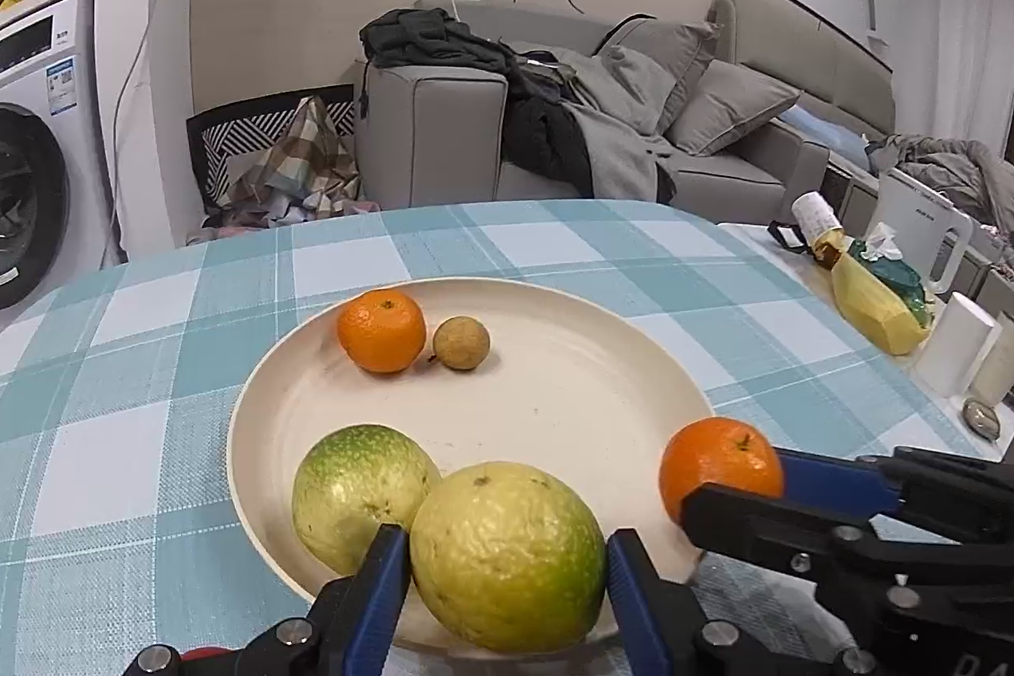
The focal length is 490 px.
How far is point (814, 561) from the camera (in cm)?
9.6
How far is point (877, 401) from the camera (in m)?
0.269
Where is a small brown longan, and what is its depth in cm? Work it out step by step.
Location: (462, 342)
Edges: (432, 344), (490, 344)
Span in pixels = 490 − 432 = 58 px
Actual span ≈ 2.7 cm
Distance from the camera = focal length × actual span / span in pixels = 490 × 2.7 / 58 = 22.8 cm
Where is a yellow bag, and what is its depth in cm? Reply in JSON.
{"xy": [879, 296], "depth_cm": 47.6}
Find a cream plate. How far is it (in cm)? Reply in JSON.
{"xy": [567, 398], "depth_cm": 22.9}
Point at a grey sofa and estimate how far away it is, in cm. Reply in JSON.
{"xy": [434, 139], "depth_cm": 78.3}
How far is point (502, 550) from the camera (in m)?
0.101
